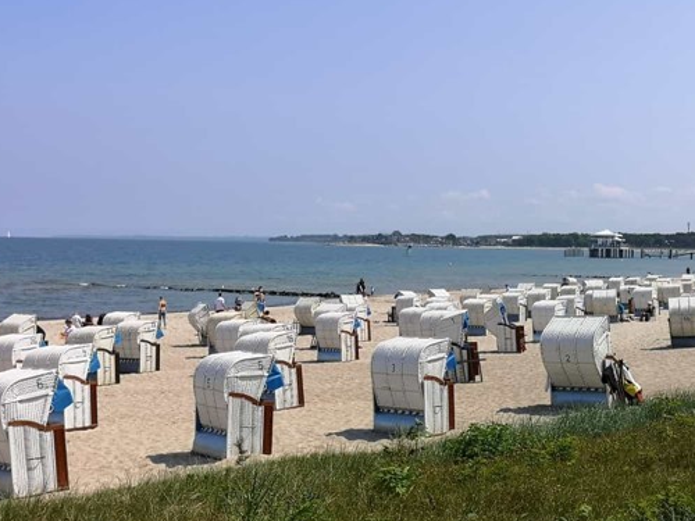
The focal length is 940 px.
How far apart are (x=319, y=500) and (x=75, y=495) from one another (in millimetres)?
3696

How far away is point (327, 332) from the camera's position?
27.5 m

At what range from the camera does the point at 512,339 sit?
1126 inches

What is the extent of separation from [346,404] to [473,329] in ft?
53.8

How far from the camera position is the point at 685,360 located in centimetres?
2505

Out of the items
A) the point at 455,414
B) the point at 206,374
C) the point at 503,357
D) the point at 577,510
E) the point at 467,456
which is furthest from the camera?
the point at 503,357

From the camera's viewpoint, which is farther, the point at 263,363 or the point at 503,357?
the point at 503,357

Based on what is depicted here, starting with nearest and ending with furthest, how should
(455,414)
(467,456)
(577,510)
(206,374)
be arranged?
1. (577,510)
2. (467,456)
3. (206,374)
4. (455,414)

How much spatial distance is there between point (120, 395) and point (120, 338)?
4.42m

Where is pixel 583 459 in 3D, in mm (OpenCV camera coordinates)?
(2569, 2168, 10185)

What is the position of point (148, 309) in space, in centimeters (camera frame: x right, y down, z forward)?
(-1258, 307, 5981)

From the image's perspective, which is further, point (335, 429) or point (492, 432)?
point (335, 429)

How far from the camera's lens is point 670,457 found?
9.95 meters

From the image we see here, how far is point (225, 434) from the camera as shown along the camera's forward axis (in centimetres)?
1419

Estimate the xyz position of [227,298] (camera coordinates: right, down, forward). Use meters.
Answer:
(-9.55, 2.99, 75.09)

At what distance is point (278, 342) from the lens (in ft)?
62.6

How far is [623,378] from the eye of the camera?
665 inches

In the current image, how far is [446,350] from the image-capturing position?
1595cm

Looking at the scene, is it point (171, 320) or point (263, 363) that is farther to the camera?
point (171, 320)

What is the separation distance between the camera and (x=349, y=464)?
10.7 meters

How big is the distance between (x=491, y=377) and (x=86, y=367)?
10038mm

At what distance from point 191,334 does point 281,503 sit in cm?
3121

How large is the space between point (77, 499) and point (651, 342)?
2493 centimetres
